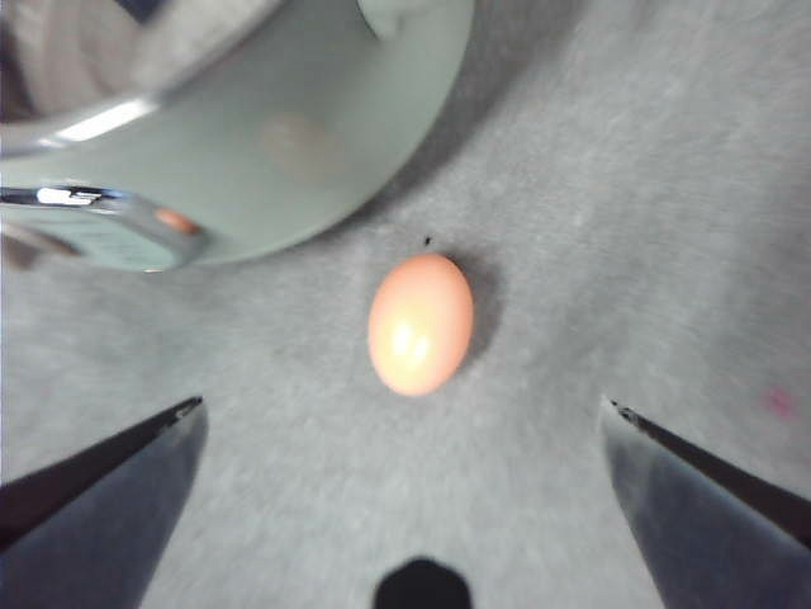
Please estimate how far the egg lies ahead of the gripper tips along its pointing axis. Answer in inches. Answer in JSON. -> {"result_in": 3.6}
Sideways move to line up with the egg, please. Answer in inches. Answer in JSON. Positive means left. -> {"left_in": -0.1}
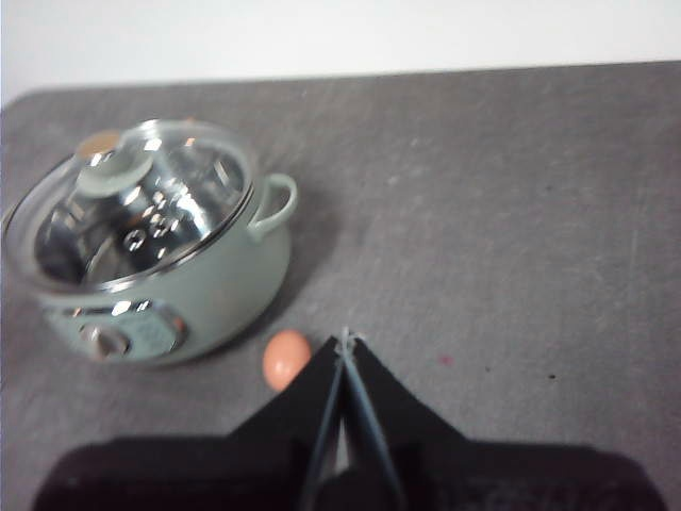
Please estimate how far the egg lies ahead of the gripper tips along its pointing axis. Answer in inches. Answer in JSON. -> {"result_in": 9.6}
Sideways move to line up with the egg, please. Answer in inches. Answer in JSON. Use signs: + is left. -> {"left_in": 2.1}
